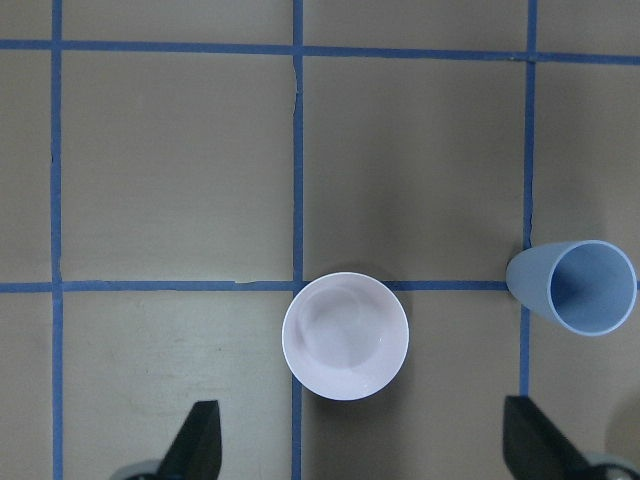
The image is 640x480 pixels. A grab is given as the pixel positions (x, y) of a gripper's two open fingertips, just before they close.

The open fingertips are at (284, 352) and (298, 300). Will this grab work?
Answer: No

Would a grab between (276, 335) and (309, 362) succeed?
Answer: No

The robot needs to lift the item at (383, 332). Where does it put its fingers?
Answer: [[358, 323], [419, 356]]

